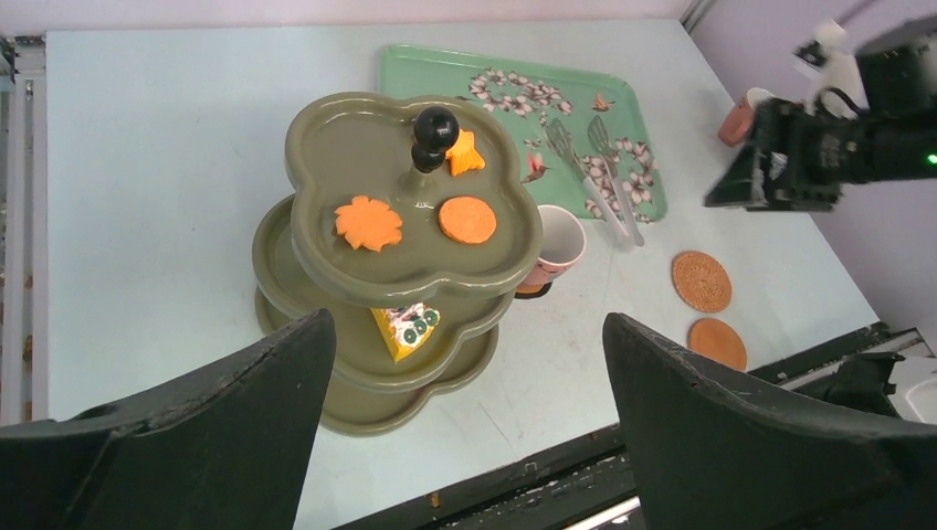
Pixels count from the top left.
Scanning the photo from top to bottom, do you reach the yellow-orange pastry located at (408,322) after the round orange pastry located at (466,214)? Yes.
If a scanner bar swept this photo starting at its right side, which would it pass over sooner, the pinkish cup located at (564,234) or the yellow-orange pastry located at (408,322)? The pinkish cup.
To separate the yellow-orange pastry located at (408,322) from the pinkish cup located at (564,234) by inserting the gripper between them, on which side of the pinkish cup located at (564,234) does it enter in the image, left or right? Left.
Suppose the yellow-orange pastry located at (408,322) and the pinkish cup located at (564,234) traded spots. Would the yellow-orange pastry located at (408,322) then be farther from the camera than the pinkish cup located at (564,234)? Yes.
